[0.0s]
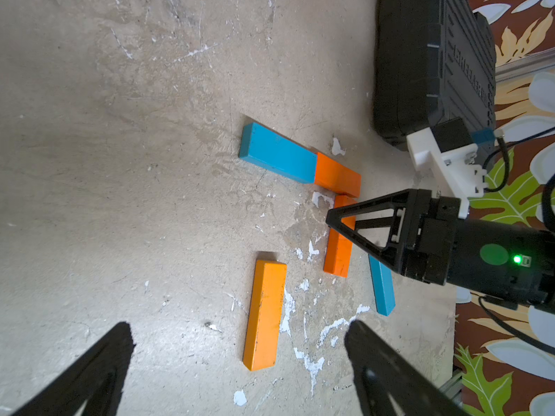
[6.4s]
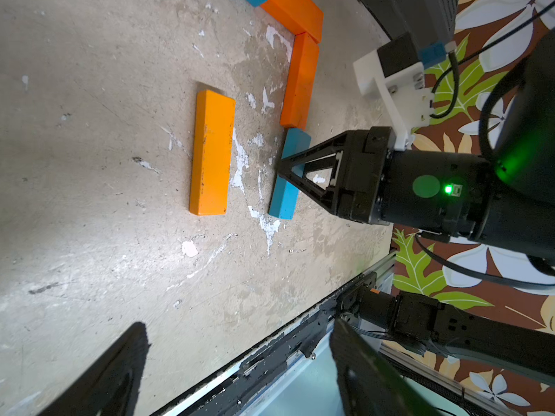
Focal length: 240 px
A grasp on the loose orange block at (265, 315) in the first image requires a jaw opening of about 1.2 in.
